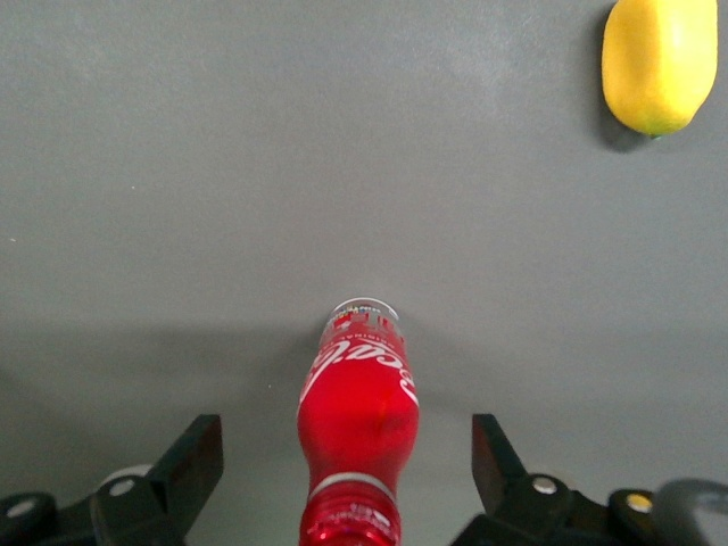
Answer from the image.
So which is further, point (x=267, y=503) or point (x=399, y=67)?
Point (x=267, y=503).

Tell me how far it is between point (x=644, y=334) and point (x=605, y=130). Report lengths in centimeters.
Approximately 13.9 centimetres.

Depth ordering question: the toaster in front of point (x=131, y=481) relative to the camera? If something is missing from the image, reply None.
None

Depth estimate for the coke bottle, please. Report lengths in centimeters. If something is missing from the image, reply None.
Approximately 14.5 centimetres.

